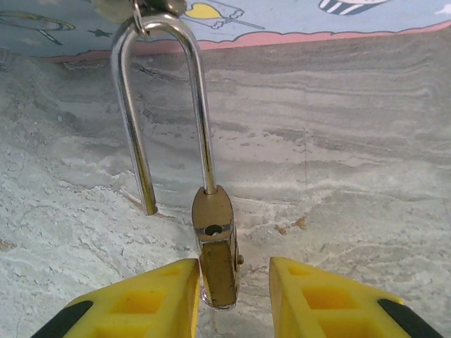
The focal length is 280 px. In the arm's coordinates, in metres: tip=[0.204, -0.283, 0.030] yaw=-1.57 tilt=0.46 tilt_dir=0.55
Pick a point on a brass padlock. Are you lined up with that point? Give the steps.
Brass padlock: pixel (213, 224)
Spot straight below the gripper: (233, 271)
Offset right in the image ≈ -0.005 m
Offset up in the image ≈ 0.017 m
Image right, in the arm's axes = (cos(yaw), sin(yaw)) = (cos(-1.57), sin(-1.57)) = (0.001, -1.000)
Image up, in the arm's axes = (-sin(yaw), cos(yaw)) = (1.000, 0.001)
Move = offset right * image right + offset up * image up = -0.005 * (0.001, -1.000) + 0.017 * (1.000, 0.001) = (0.017, 0.005) m
Goal = tip + move = (0.204, -0.283) + (0.017, 0.005) = (0.221, -0.278) m
Distance to move = sqrt(0.017^2 + 0.005^2) = 0.018 m
Lined up (within 0.02 m)? 0.018 < 0.02, so yes
